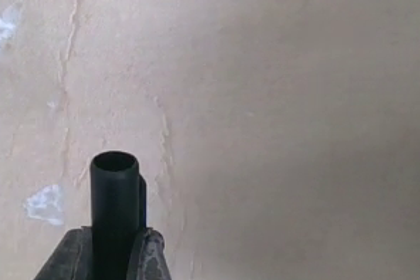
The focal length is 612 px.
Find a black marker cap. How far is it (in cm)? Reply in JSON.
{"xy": [115, 203], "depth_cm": 13.4}
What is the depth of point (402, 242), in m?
0.275
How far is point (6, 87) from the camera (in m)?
0.234
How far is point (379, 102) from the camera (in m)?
0.256
